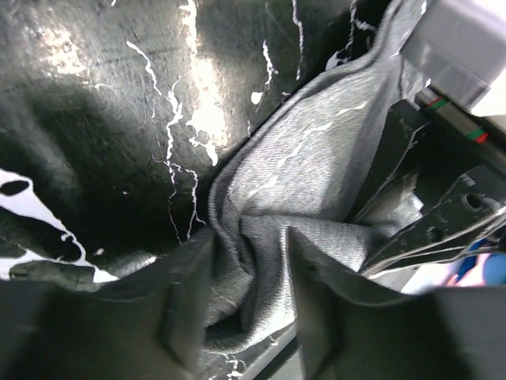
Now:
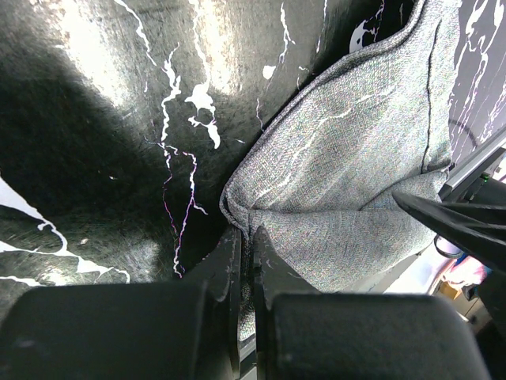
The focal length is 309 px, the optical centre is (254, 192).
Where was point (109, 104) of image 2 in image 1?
[123, 129]
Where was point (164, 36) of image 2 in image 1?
[168, 71]
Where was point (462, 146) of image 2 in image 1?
hidden
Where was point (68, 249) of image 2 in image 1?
[86, 259]
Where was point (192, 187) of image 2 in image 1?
[194, 201]
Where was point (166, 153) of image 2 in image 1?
[171, 171]
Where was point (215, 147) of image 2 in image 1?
[213, 164]
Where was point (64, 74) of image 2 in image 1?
[88, 104]
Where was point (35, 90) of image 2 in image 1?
[64, 118]
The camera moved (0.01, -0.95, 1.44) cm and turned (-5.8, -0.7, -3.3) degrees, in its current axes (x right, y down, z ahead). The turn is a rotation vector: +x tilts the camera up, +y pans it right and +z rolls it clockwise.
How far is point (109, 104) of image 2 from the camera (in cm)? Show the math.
In image 1: (123, 129)
Lens distortion: small
Corrected for the turn = (123, 129) rotated by (5.8, 0.7, 3.3) degrees = (129, 88)
Parallax in x = 129 - 109 = 20 px
Pixels from centre = 129 - 254 = -125 px
Depth = (focal length * move right - pixels from centre * move ahead) / parallax = (309 * 0.01 - (-125) * 1.44) / 20 = (3.09 - (-180)) / 20 = 183.09 / 20 = 9.2 cm
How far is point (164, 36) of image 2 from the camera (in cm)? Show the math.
In image 1: (168, 71)
Lens distortion: small
Corrected for the turn = (168, 71) rotated by (5.8, 0.7, 3.3) degrees = (176, 29)
Parallax in x = 176 - 164 = 12 px
Pixels from centre = 176 - 254 = -78 px
Depth = (focal length * move right - pixels from centre * move ahead) / parallax = (309 * 0.01 - (-78) * 1.44) / 12 = (3.09 - (-112.32)) / 12 = 115.41 / 12 = 9.6 cm
